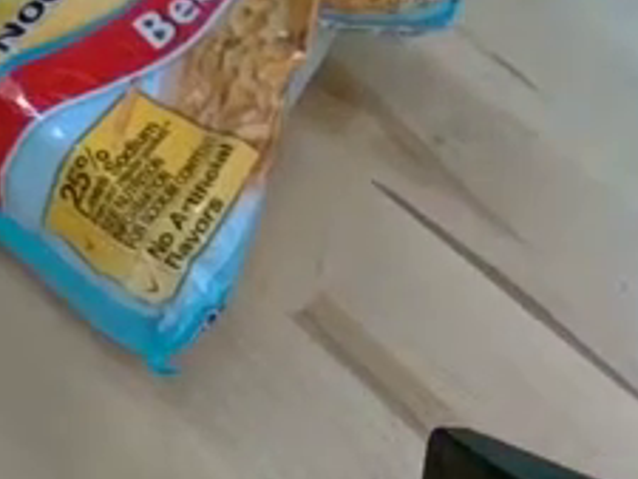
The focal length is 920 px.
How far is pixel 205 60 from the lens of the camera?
203 millimetres

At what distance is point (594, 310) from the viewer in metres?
0.244

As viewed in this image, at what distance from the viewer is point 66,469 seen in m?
0.199

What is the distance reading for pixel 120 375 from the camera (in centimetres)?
21.3

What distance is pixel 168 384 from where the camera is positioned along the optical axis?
0.214m

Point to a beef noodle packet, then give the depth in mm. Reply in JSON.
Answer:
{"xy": [100, 92], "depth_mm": 197}

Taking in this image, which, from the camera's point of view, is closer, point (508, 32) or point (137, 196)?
point (137, 196)

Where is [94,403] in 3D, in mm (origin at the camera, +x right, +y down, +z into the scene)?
(-51, 38, 208)

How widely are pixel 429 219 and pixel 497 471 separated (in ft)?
0.481

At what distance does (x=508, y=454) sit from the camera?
0.356ft

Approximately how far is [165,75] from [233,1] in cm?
2.4

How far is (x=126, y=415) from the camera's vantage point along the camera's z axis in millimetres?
208

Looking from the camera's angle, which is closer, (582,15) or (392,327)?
(392,327)

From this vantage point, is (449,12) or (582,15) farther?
(582,15)

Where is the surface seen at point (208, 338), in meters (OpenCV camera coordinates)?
(-0.027, 0.024, 0.222)

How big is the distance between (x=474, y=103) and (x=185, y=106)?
0.101 metres

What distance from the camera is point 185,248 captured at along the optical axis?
0.605 feet
